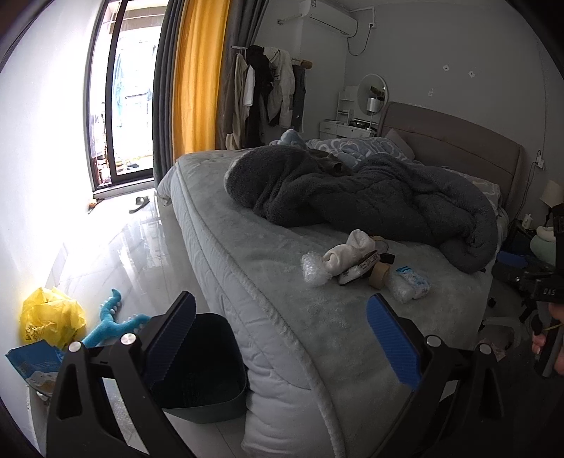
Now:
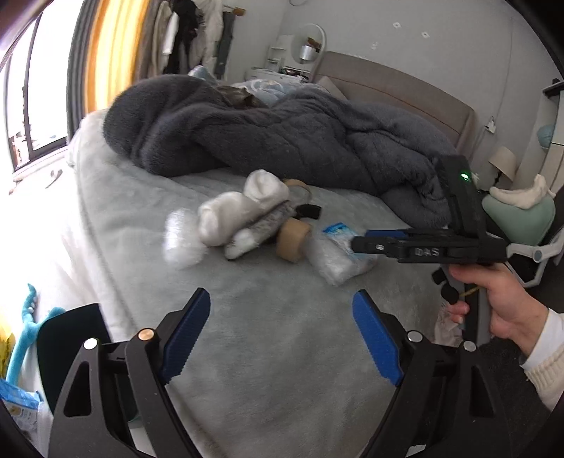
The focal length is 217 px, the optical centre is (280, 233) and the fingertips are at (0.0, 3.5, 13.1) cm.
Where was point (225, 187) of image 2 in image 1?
[329, 238]
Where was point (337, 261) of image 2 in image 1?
[403, 287]
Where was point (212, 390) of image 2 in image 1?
[331, 352]
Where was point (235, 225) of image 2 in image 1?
[349, 263]
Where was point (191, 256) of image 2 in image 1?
[321, 280]
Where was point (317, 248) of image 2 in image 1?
[392, 280]
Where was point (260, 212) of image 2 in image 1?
[361, 256]
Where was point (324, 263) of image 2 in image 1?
[396, 288]
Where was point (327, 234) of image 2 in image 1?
[398, 272]
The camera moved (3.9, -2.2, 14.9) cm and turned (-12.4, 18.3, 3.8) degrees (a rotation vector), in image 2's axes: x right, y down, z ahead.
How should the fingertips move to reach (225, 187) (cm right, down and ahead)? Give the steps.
Match in image 1: (329, 238)
Lens distortion: too large to triangulate
Depth ~ 33.8 cm
Right of the camera ~ -8.8 cm
Down from the camera ~ -7.5 cm
Offset = (right, down, depth) - fingertips = (-8.8, -7.5, 33.8) - (0.0, 3.5, 13.1) = (-8.8, -11.0, 20.7) cm
Between the fingers? no
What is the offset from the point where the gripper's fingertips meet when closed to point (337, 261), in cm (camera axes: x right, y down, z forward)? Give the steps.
Match in image 1: (403, 287)
Lens distortion: too large to triangulate
Depth ~ 20.3 cm
Right of the camera ~ 5.5 cm
Down from the camera ~ 2.7 cm
Offset = (right, down, depth) - fingertips = (5.5, 2.7, 20.3) - (0.0, 3.5, 13.1) = (5.5, -0.8, 7.2) cm
Between the fingers? no
